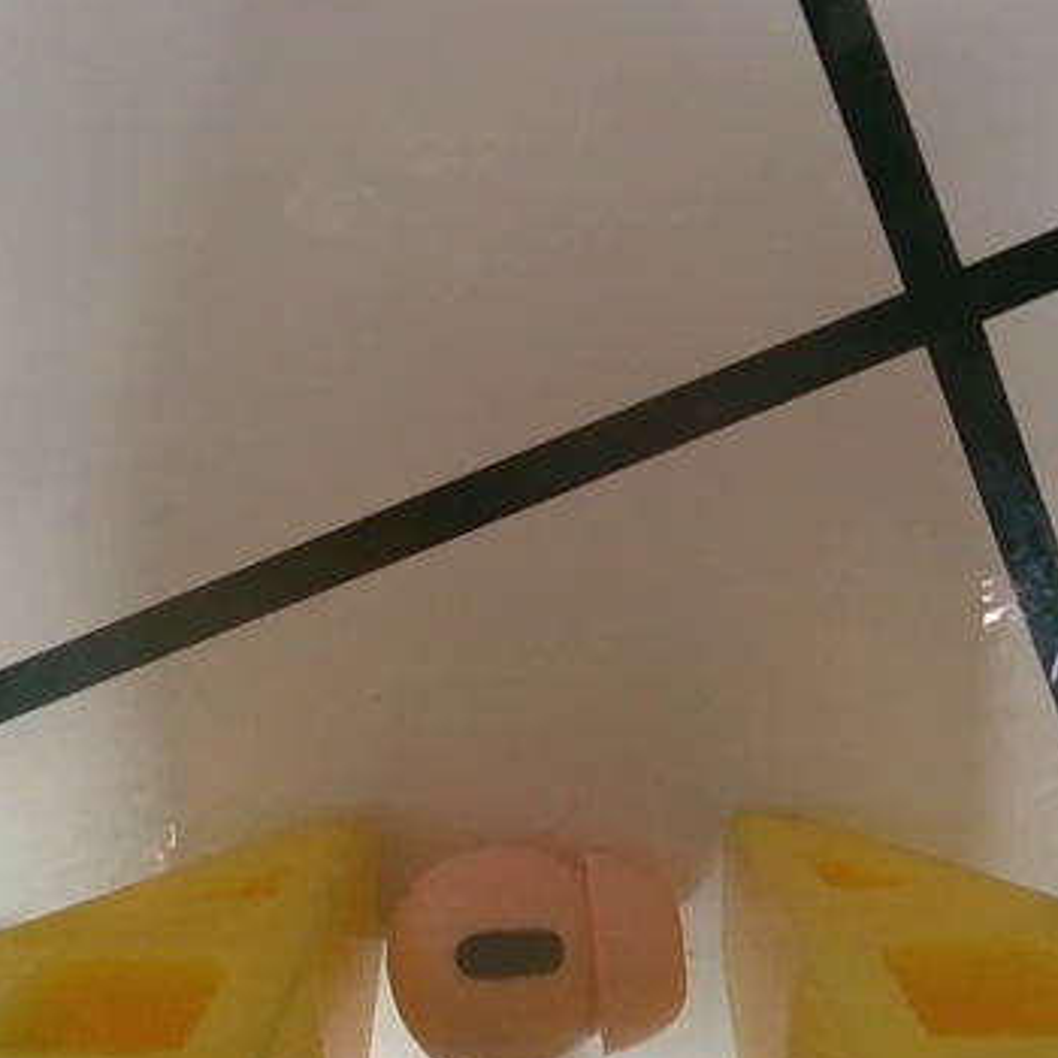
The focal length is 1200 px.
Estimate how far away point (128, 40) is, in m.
0.077
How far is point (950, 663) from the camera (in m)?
0.087
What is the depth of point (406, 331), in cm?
8.2
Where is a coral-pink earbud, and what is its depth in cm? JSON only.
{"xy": [521, 950], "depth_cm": 8.4}
